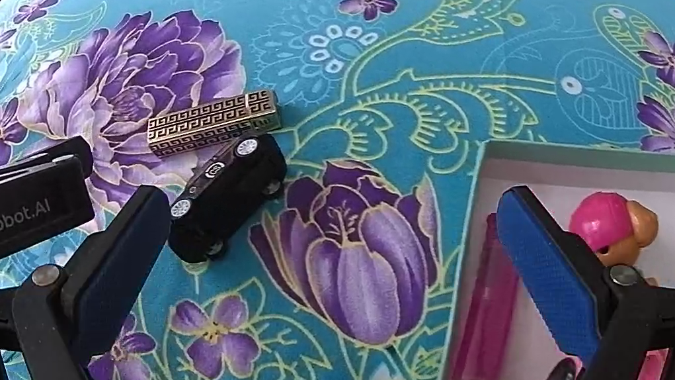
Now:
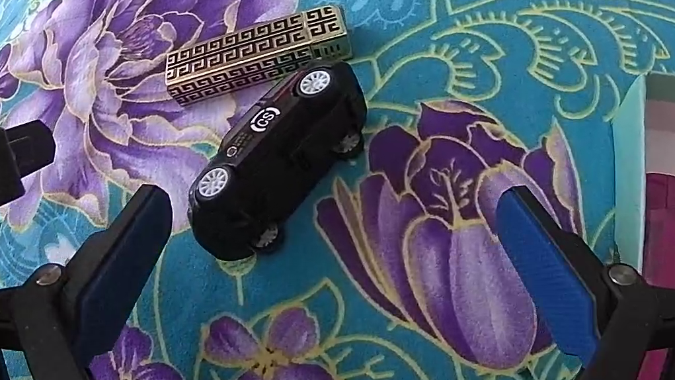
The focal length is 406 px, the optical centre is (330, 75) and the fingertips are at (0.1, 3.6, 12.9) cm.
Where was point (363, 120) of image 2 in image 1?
[284, 172]
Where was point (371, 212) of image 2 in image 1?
[286, 234]
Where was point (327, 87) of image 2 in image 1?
[255, 151]
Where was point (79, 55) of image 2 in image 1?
[78, 114]
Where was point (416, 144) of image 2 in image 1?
[320, 190]
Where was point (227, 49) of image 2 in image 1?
[192, 119]
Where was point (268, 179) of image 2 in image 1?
[216, 209]
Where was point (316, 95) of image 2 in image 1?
[247, 156]
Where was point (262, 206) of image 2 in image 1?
[213, 227]
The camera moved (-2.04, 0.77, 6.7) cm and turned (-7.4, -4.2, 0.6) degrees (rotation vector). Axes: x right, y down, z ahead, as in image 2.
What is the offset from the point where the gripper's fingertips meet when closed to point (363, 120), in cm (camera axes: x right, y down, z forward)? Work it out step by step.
In image 1: (284, 172)
Lens distortion: small
Corrected for the turn = (284, 172) rotated by (7.4, 4.2, -0.6) degrees = (315, 118)
Parallax in x = 315 - 363 = -48 px
Pixels from centre = 315 - 330 = -15 px
Depth = (focal length * move right - pixels from centre * move ahead) / parallax = (406 * (-2.04) - (-15) * 6.7) / (-48) = (-828.24 - (-100.5)) / (-48) = -727.74 / (-48) = 15.2 cm
Right of the camera = (x - centre x) * depth / focal length = (363 - 330) * 15.2 / 406 = 1.2 cm
Down from the camera = (y - centre y) * depth / focal length = (120 - 75) * 15.2 / 406 = 1.7 cm
From the fingertips = (right, down, depth) - fingertips = (1.2, 1.7, 15.2) - (0.1, 3.6, 12.9) = (1.1, -1.9, 2.3) cm
Between the fingers? no
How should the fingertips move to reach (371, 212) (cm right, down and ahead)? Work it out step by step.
In image 1: (286, 234)
Lens distortion: too large to triangulate
Depth by eye ≈ 12.8 cm
Right of the camera ≈ 1.3 cm
Down from the camera ≈ 4.5 cm
From the fingertips = (right, down, depth) - fingertips = (1.3, 4.5, 12.8) - (0.1, 3.6, 12.9) = (1.2, 0.9, -0.1) cm
Between the fingers? yes
